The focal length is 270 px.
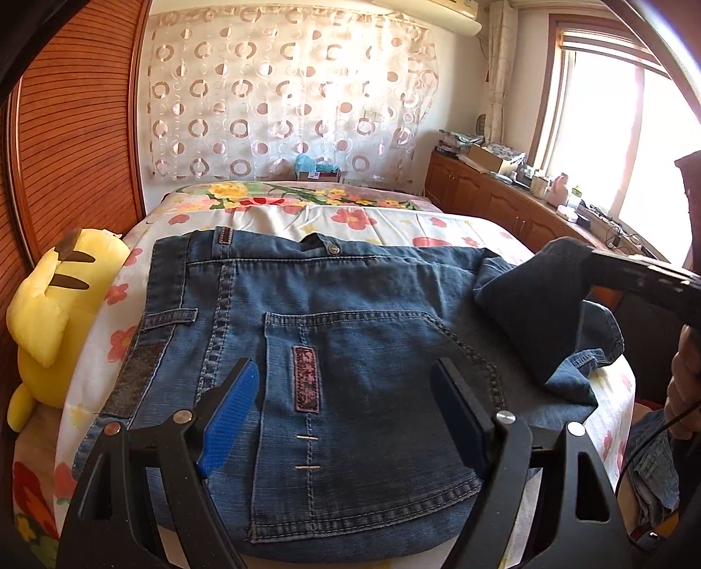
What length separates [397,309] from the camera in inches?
8.58

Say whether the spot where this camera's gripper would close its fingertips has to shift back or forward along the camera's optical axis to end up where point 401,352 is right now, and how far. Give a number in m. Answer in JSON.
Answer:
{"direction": "forward", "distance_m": 0.053}

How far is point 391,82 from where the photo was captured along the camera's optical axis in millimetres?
1558

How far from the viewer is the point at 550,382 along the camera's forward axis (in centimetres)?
16.4

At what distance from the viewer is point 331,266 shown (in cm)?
22.6

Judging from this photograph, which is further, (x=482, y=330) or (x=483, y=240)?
(x=483, y=240)

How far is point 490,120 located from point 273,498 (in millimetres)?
2415

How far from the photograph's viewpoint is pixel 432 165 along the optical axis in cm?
205.8

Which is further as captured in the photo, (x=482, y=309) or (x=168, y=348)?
(x=482, y=309)

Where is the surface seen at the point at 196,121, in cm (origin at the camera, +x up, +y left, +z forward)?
(123.0, 104.1, 142.8)

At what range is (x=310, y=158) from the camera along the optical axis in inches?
72.50

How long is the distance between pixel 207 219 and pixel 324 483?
36.4cm

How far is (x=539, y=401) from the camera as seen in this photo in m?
0.155

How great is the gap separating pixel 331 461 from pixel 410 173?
7.636 feet

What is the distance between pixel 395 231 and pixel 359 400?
11.24 inches

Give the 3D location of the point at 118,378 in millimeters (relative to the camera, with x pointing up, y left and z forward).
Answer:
(-60, 162, 138)

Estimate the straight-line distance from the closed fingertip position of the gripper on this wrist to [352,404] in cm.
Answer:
3.6

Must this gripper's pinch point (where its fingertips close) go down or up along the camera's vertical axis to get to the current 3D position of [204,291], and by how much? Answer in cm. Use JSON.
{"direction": "up", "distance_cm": 3.8}

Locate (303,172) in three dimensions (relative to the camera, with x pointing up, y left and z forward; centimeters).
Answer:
(87.8, 28.5, 178.8)

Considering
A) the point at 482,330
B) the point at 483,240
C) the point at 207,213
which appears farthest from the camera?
the point at 483,240

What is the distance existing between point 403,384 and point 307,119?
2.027 m

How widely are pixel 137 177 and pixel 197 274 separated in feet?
3.783

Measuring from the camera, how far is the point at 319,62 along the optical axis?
1385mm

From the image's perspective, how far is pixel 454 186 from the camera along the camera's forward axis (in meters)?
1.840

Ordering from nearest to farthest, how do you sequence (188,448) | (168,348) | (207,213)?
(188,448) < (168,348) < (207,213)

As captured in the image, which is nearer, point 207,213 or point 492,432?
point 492,432

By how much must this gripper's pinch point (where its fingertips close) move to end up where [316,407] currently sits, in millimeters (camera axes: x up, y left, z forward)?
(-30, 16, 16)
